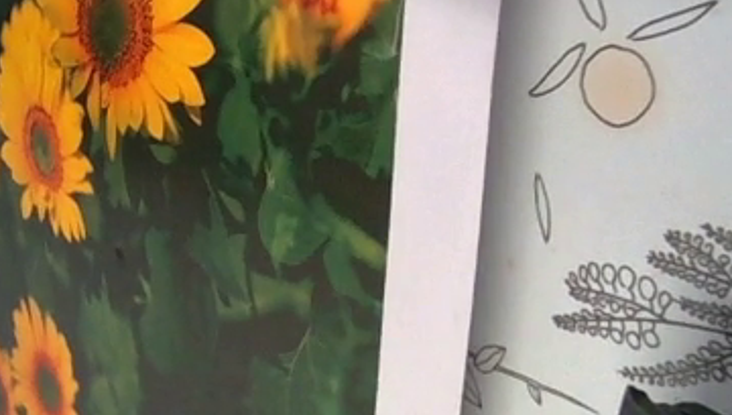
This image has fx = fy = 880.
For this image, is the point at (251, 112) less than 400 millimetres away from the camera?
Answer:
yep
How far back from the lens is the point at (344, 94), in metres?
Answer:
0.131 metres
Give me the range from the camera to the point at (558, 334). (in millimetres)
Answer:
117 millimetres
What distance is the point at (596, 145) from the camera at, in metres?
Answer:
0.108 metres
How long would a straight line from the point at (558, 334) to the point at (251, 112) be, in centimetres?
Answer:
6.3 centimetres
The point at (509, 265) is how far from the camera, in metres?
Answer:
0.121 metres
